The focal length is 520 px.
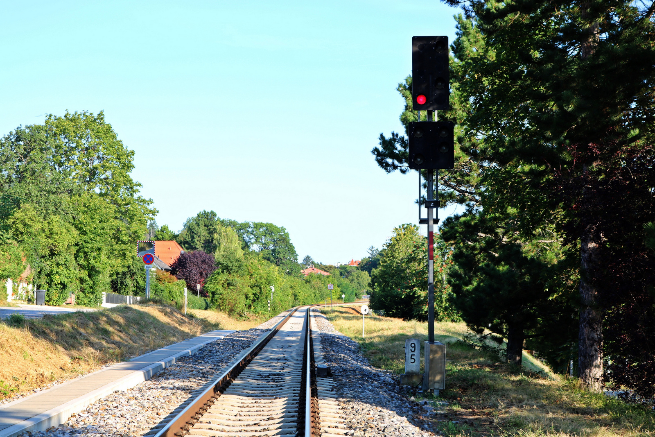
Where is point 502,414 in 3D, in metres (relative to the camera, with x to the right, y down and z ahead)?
(2.86, 3.20, 8.48)

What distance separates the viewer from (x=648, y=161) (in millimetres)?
8273

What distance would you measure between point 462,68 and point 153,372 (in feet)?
41.4

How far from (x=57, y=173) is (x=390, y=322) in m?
30.9

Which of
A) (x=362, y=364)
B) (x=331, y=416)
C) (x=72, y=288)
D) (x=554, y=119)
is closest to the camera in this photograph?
(x=331, y=416)

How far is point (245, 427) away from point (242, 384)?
3858mm

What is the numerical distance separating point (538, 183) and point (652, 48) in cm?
316

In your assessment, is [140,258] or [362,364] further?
[140,258]

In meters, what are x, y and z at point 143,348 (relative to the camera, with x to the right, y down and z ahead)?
(-6.00, 4.22, 16.91)

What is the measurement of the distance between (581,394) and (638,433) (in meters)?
2.86

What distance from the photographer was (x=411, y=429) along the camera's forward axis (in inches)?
288

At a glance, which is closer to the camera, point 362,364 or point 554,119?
point 554,119

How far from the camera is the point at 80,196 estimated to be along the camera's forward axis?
4288 centimetres

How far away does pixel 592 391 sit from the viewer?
1019cm

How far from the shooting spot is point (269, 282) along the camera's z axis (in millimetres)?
62312

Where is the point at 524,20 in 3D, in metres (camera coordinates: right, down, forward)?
(4.56, -4.59, 12.02)

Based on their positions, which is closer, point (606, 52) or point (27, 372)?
point (606, 52)

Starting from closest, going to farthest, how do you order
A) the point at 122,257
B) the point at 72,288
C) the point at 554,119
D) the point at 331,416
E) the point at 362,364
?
the point at 331,416 < the point at 554,119 < the point at 362,364 < the point at 72,288 < the point at 122,257

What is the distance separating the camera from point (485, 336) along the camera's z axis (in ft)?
55.1

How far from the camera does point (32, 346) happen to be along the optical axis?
12297mm

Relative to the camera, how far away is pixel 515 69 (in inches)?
492

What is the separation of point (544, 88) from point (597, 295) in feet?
15.1

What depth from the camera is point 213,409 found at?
27.5ft
